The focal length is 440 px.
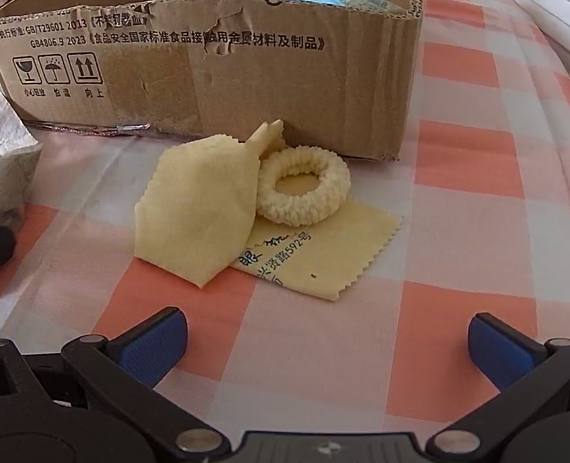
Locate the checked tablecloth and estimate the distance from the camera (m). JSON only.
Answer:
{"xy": [462, 163], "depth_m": 0.207}

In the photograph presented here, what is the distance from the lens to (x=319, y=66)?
6.68 inches

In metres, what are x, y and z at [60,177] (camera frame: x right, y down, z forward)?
(-0.121, -0.027, 0.212)

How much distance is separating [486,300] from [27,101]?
27.0 centimetres

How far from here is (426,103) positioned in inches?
9.56

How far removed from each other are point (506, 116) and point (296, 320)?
0.182 metres

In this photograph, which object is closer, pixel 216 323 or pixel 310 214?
pixel 216 323

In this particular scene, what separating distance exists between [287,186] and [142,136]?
0.092m

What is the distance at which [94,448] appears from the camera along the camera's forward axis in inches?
2.30

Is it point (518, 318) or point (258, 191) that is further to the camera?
point (258, 191)

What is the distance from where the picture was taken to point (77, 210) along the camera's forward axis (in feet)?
0.642

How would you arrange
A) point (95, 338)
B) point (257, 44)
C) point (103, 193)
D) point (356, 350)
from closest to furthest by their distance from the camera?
point (95, 338)
point (356, 350)
point (257, 44)
point (103, 193)

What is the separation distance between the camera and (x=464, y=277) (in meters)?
0.162

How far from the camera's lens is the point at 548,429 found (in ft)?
0.187

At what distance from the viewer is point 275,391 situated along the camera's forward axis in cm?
13.8

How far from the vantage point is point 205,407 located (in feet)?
0.444

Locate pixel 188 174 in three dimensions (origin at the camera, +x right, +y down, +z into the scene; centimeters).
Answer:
(-4.0, -2.3, 17.6)

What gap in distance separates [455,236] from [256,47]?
0.378 ft
